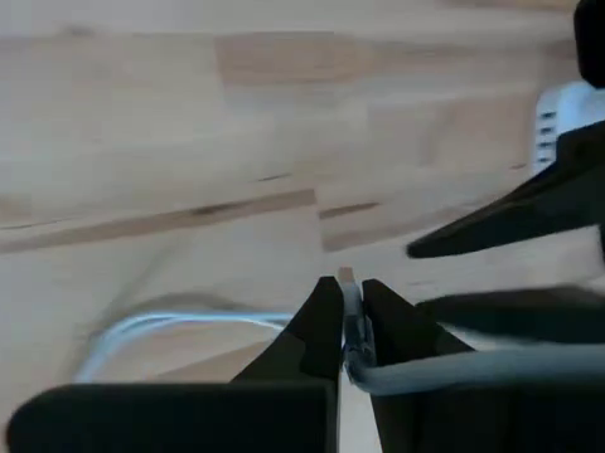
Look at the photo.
Of the USB plug at (349, 292) and pixel (445, 267), the more remote from the camera is pixel (445, 267).
Along the camera's viewing axis, pixel (417, 246) is 128 millimeters out.
Between pixel (414, 142) and pixel (182, 205), the one that comes first in depth is pixel (182, 205).
The range from the camera to pixel (153, 312) is 223 millimeters.
Pixel (19, 105) lies at roughly 188 millimeters from the camera.
From the lens, pixel (269, 355) is about 65 millimeters away.
The actual distance between the USB plug at (349, 292) and pixel (19, 105) is close to 182 millimeters.
